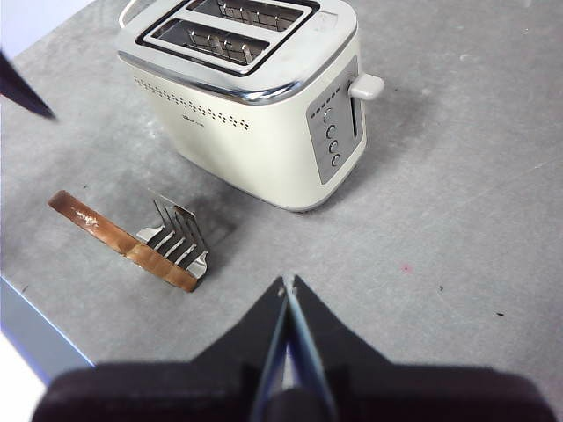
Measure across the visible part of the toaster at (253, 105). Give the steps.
True size ≈ 23.4 cm
Edge pixels: (152, 105), (364, 105)
Size in the image = 364 - 152 = 212 px
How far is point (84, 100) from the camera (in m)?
0.693
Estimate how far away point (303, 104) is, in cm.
33.4
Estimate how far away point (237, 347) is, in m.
0.084
